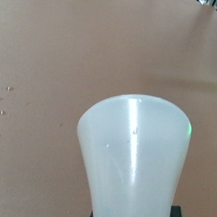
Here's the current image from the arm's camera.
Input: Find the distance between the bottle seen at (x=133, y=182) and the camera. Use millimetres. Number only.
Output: 119
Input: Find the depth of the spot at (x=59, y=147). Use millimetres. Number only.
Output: 447
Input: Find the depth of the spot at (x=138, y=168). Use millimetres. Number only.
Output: 119
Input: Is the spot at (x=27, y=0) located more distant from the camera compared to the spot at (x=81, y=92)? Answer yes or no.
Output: yes
